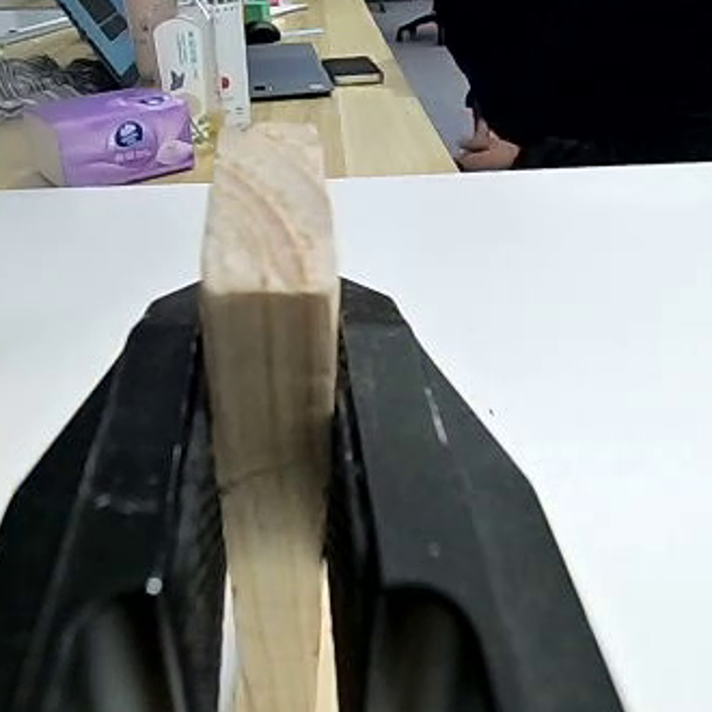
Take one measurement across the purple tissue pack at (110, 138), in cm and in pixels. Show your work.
True size ≈ 14.2 cm
Edges: (33, 149), (191, 128)
Size in pixels = √((191 - 33)² + (149 - 128)²) = 159 px
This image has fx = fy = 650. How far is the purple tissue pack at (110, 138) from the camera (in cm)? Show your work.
Distance = focal length × true size / size in pixels = 650 × 14.2 / 159 = 58.1 cm
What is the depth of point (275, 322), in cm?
6.4
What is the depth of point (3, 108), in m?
0.831
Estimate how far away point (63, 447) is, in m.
0.062
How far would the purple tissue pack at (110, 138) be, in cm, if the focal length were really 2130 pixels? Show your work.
Distance = focal length × true size / size in pixels = 2130 × 14.2 / 159 = 190.2 cm
